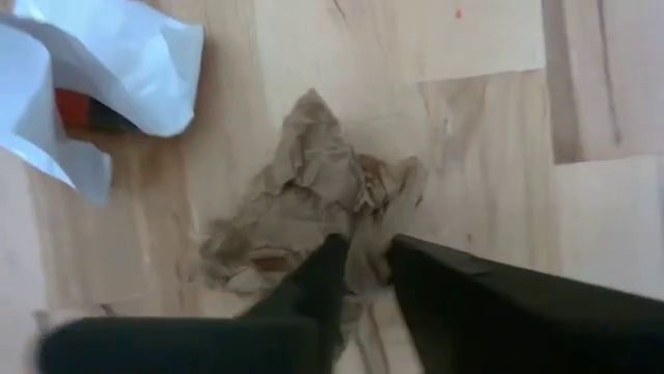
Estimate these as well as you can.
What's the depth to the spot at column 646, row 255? 0.105 meters.
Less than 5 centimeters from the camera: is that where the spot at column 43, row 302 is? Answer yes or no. No.
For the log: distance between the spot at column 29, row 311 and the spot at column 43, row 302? 0.005 meters.
